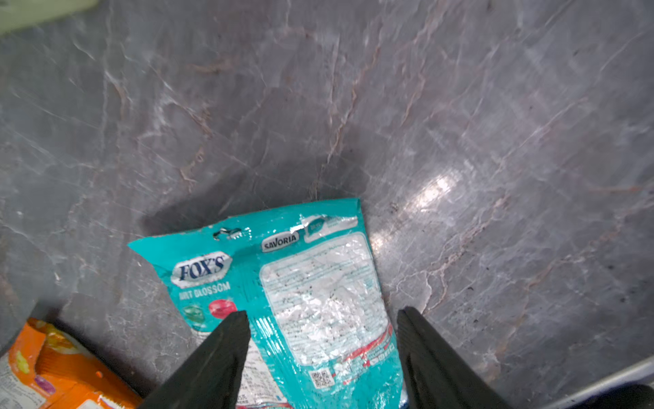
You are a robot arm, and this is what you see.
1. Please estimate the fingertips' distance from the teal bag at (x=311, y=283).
2.8 cm
